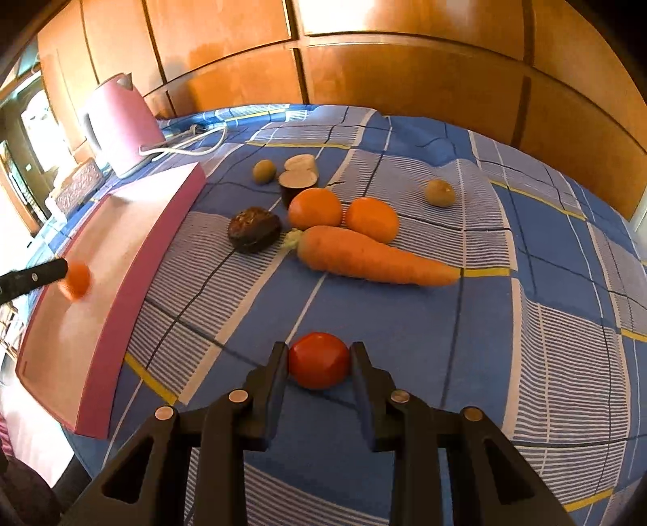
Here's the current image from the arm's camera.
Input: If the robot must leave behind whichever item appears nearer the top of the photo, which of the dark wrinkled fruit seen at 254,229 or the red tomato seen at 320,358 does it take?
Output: The red tomato.
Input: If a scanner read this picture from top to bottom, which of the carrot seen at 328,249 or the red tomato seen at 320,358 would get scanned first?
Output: The carrot.
